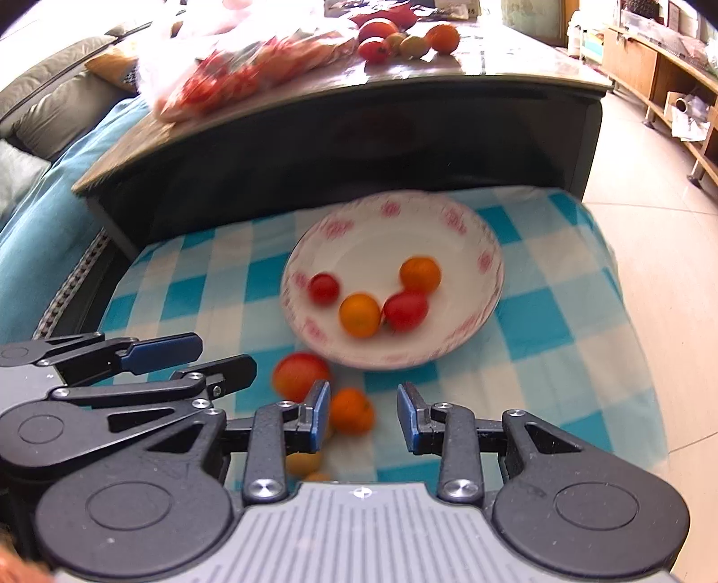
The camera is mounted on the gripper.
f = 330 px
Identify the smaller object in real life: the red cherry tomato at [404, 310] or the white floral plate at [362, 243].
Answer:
the red cherry tomato
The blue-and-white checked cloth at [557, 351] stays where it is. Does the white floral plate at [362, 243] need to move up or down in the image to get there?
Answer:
down
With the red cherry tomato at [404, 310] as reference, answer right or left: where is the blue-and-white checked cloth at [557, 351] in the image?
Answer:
right
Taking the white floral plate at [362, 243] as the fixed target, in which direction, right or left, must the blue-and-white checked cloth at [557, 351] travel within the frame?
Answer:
left
